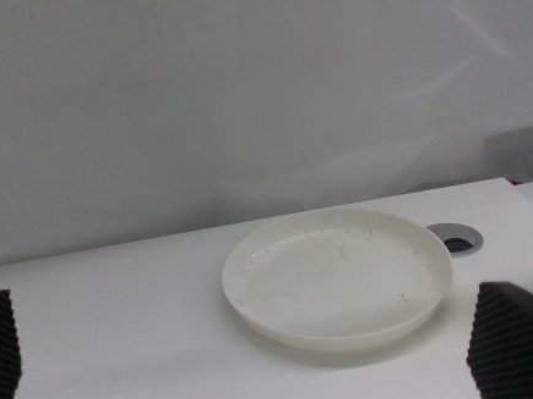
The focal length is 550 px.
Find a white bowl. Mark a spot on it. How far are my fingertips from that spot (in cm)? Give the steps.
Where the fingertips would meet: at (251, 331), depth ≈ 11.9 cm
White bowl: at (338, 275), depth ≈ 45.7 cm
Forward = object depth − fingertip depth = 45.7 − 11.9 = 33.8 cm
Right of the fingertips ≈ 9.3 cm
Down from the fingertips ≈ 4.5 cm
Straight-line distance = √(forward² + right² + down²) = √(33.8² + 9.3² + 4.5²) = 35.3 cm
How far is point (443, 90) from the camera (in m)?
0.59
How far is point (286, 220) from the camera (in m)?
0.53
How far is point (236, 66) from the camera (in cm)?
54.0
